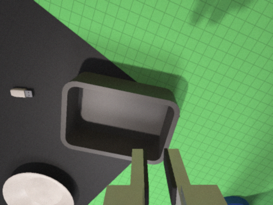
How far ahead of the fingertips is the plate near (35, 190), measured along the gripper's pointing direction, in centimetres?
About 20.5 cm.
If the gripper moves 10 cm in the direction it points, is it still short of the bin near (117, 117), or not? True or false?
True.
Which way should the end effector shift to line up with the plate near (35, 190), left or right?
Left.
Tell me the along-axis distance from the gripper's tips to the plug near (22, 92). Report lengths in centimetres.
About 18.7 cm.
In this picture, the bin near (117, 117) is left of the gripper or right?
Left.
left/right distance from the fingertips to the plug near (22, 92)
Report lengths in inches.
Left 8.4 in.
